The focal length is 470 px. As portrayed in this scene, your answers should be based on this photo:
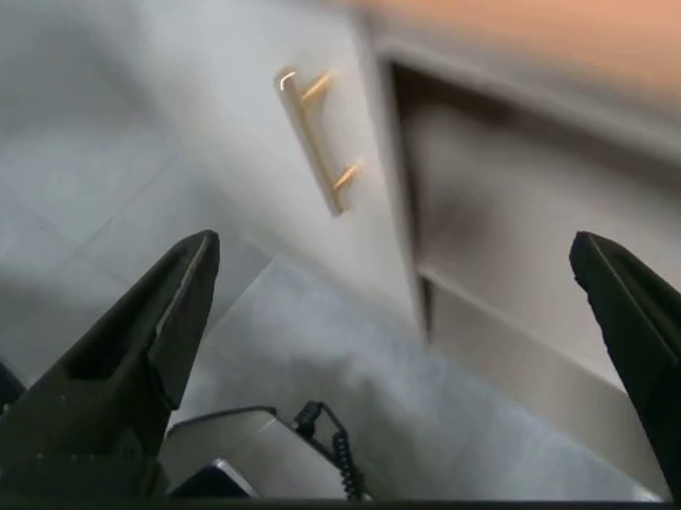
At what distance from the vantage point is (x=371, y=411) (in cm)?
88.1

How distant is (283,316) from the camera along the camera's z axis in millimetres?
1011

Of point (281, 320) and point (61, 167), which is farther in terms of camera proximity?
point (281, 320)

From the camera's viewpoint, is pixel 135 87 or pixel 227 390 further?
pixel 227 390

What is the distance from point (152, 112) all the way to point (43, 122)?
0.140 metres

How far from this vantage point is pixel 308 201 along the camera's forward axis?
1.877ft

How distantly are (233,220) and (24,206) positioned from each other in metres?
0.350

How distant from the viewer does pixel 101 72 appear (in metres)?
0.601

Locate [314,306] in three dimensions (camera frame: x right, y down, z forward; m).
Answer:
(-0.055, 0.111, 0.997)

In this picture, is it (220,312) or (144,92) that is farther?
(220,312)

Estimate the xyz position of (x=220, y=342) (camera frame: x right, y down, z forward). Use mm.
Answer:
(-265, 194, 1041)

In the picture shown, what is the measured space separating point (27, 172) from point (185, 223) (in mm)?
260

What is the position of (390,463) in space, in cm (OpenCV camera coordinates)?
(9.2, 38.2, 83.7)

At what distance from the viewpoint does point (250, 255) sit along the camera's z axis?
993 millimetres

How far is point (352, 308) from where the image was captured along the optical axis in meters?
0.968

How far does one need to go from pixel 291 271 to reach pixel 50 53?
23.86 inches

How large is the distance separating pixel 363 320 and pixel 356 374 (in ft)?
0.357

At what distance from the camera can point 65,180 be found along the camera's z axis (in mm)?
643

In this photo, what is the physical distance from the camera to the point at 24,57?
53.8 cm

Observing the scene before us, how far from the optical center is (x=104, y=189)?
0.688 m

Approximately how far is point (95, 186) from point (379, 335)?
562mm
